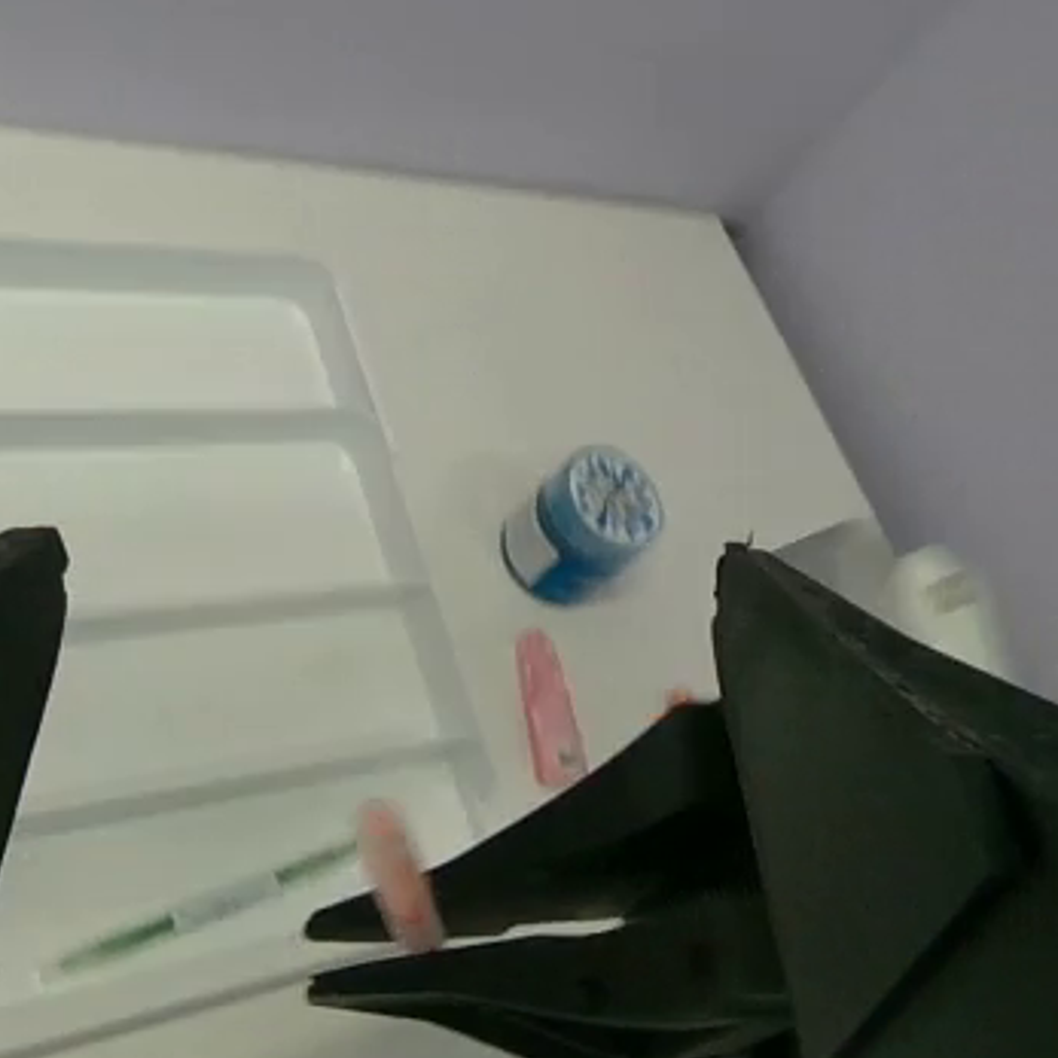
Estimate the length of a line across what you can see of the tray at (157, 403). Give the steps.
Actual size: about 37.4 cm
Edge pixels: (80, 247), (234, 996)
Size in pixels = sqrt((234 - 80)^2 + (996 - 247)^2) = 765 px
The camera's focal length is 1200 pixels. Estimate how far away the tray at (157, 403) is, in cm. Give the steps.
Depth = focal length * actual size / size in pixels = 1200 * 37.4 / 765 = 58.7 cm
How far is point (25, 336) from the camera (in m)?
0.614
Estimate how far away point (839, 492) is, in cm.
85.5
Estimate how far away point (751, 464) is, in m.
0.828
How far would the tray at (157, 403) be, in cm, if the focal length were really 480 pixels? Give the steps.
Depth = focal length * actual size / size in pixels = 480 * 37.4 / 765 = 23.5 cm
